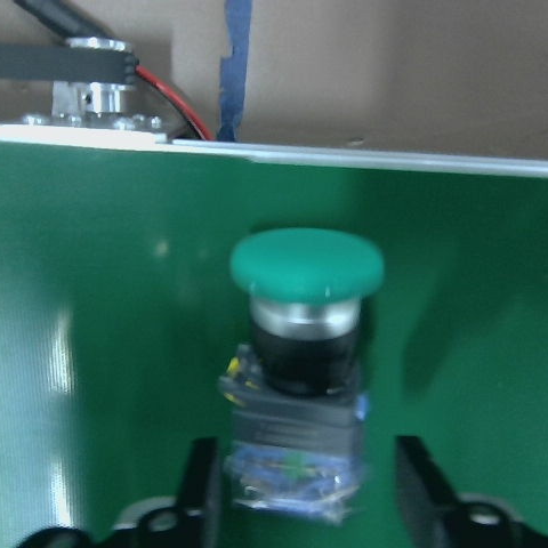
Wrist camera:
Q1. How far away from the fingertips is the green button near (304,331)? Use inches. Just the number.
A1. 1.9

